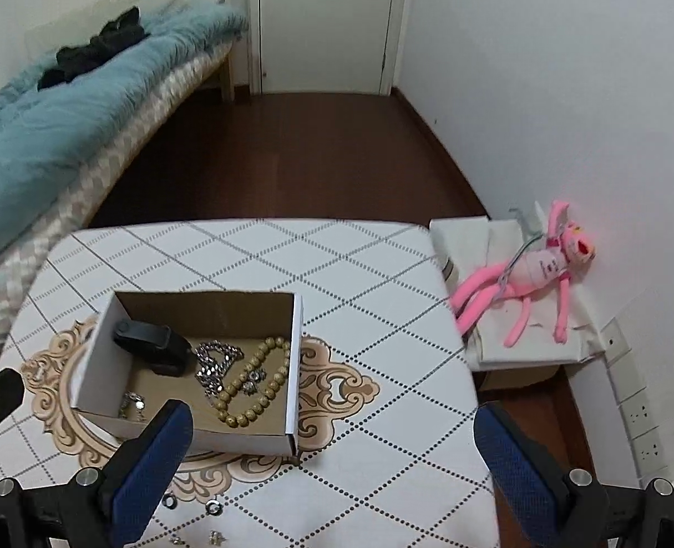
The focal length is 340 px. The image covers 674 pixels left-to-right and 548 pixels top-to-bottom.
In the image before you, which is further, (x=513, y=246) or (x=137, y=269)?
(x=513, y=246)

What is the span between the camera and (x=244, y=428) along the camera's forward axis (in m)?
0.264

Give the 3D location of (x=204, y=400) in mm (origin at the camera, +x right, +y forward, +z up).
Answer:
(-119, 277, -112)

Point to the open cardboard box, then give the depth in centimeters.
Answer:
(294, 351), 24.2 centimeters

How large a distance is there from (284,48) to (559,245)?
6.355ft

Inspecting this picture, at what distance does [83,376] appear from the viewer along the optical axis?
0.207 meters

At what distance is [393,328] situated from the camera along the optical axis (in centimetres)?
34.6

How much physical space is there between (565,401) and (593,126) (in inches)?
26.49

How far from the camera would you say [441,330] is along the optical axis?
34.9 cm

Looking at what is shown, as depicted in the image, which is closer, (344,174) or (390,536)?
(390,536)

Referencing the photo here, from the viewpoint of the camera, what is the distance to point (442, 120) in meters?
1.434

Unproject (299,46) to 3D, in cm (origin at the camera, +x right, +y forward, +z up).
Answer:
(-22.6, 179.1, 143.2)

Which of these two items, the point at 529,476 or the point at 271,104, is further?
the point at 271,104

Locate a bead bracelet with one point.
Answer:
(252, 384)

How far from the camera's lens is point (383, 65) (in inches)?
76.29

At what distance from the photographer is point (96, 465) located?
0.218 m

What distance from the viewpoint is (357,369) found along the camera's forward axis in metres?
0.313

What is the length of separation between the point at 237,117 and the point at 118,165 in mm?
1264
